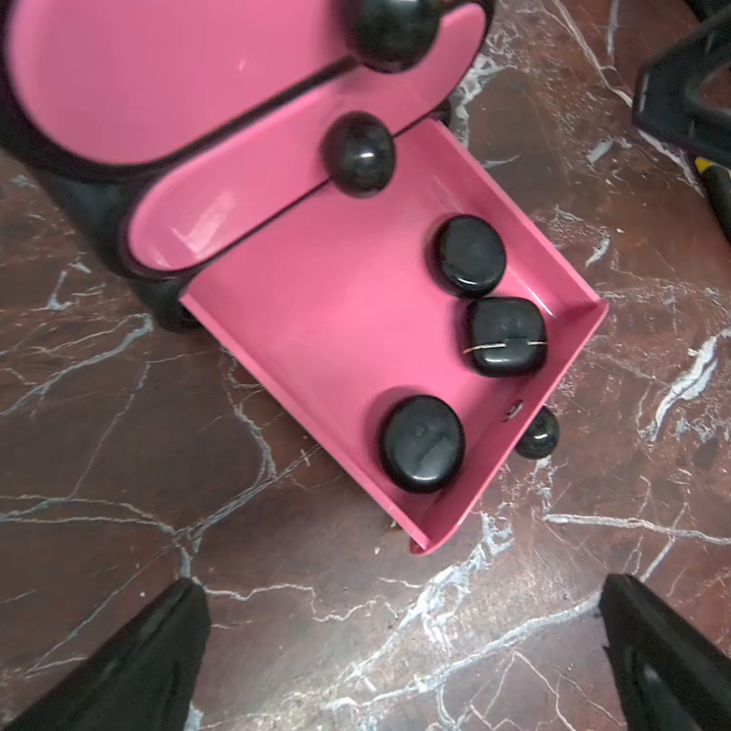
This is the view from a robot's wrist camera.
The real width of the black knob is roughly 2.8cm.
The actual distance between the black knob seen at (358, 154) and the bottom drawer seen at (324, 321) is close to 9.9cm.
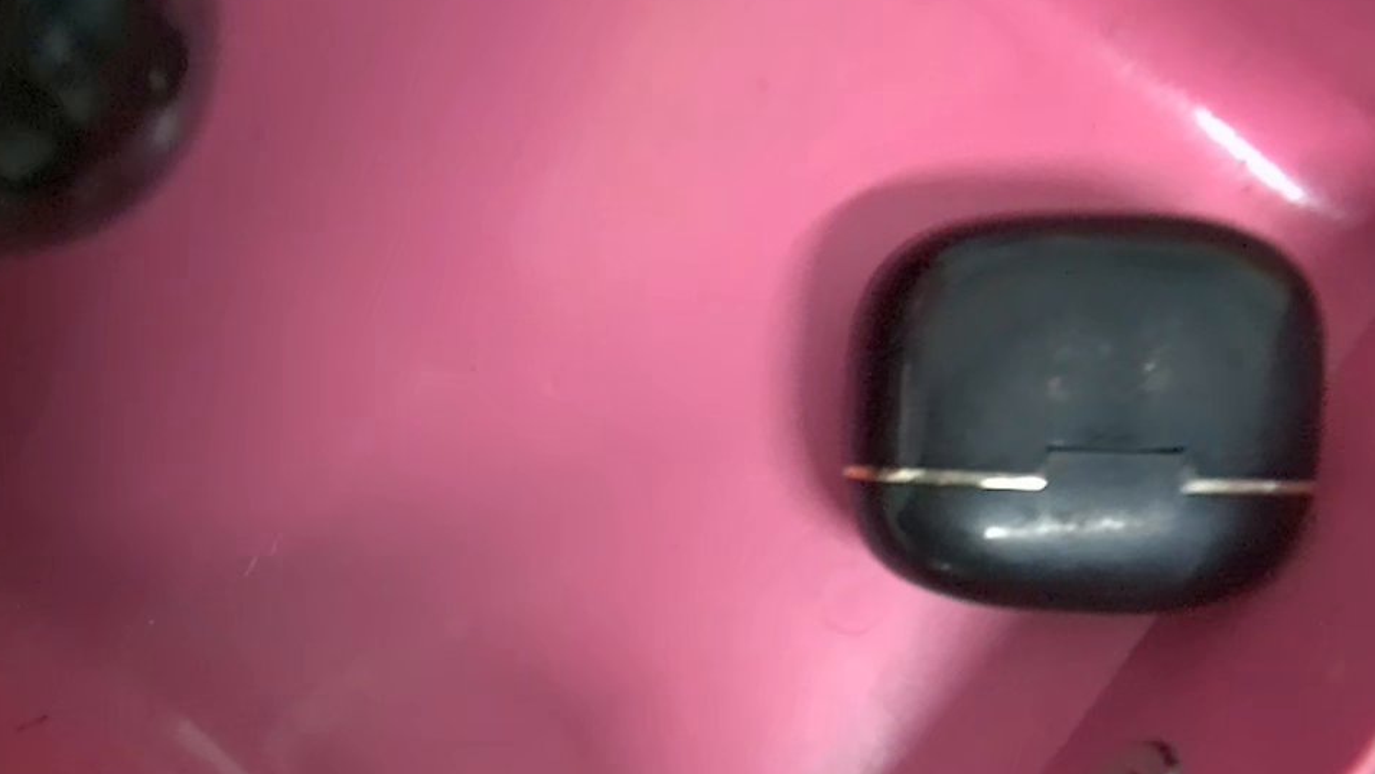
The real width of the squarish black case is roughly 4.9cm.
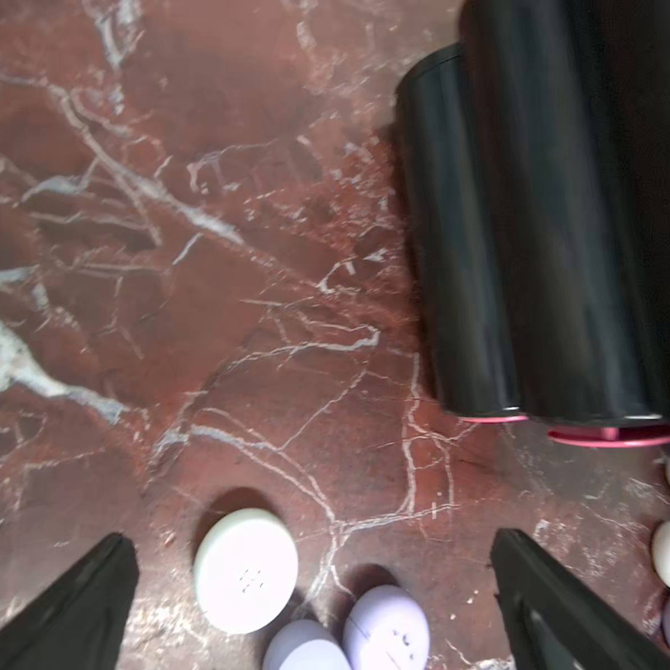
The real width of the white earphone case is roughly 4.9cm.
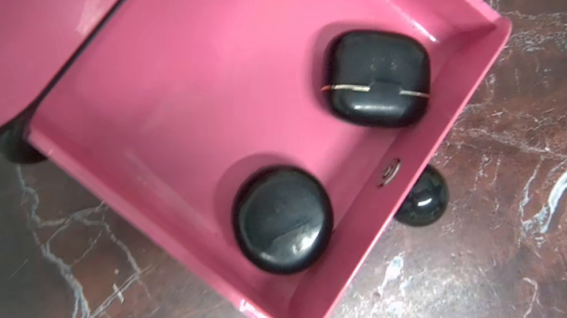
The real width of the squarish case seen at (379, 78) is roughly 4.9cm.
